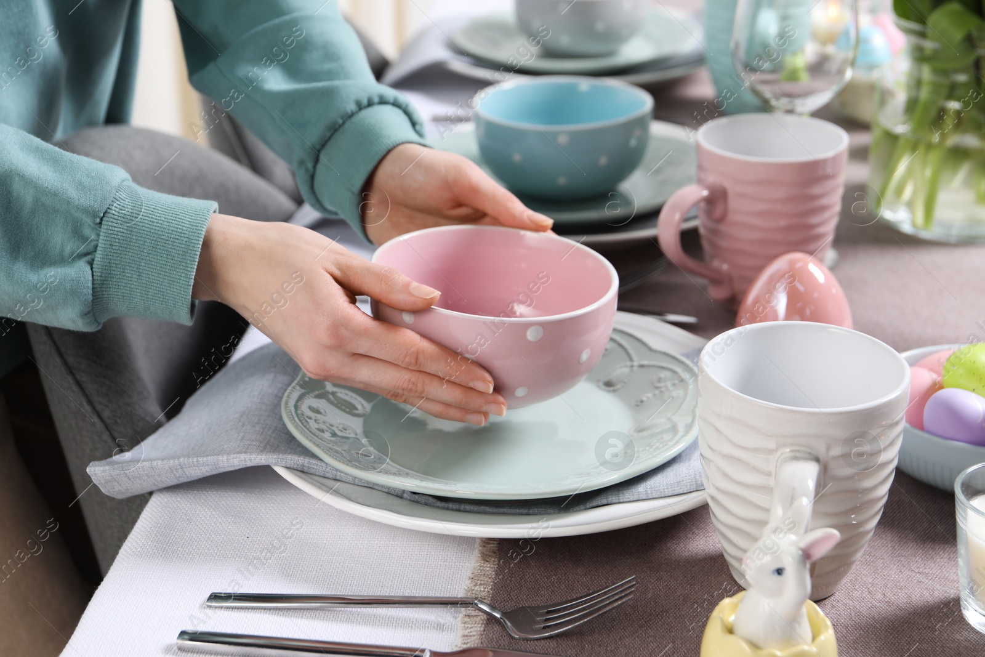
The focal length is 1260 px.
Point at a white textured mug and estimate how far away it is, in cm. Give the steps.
Location: (800, 419)
Edge pixels: (800, 322), (814, 598)
Span in pixels = √((814 - 800)² + (598 - 322)²) = 276 px
Real span ≈ 12.4 cm
Distance = focal length × real span / span in pixels = 1260 × 12.4 / 276 = 56.6 cm
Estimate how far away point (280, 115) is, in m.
0.879
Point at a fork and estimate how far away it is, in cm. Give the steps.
Location: (510, 620)
Edge pixels: (205, 602), (628, 599)
Span in pixels = √((628 - 205)² + (602 - 599)²) = 423 px
Real span ≈ 19.6 cm
Distance = focal length × real span / span in pixels = 1260 × 19.6 / 423 = 58.4 cm
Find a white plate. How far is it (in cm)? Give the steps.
Location: (486, 522)
Edge pixels: (273, 466), (695, 507)
Span in pixels = √((695 - 273)² + (507 - 466)²) = 424 px
Real span ≈ 20.7 cm
Distance = focal length × real span / span in pixels = 1260 × 20.7 / 424 = 61.5 cm
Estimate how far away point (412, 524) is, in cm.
61.3
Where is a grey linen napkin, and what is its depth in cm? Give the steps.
Location: (265, 438)
Edge pixels: (93, 463), (699, 487)
Span in pixels = √((699 - 93)² + (487 - 463)²) = 606 px
Real span ≈ 32.1 cm
Distance = focal length × real span / span in pixels = 1260 × 32.1 / 606 = 66.7 cm
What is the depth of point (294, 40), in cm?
89.1
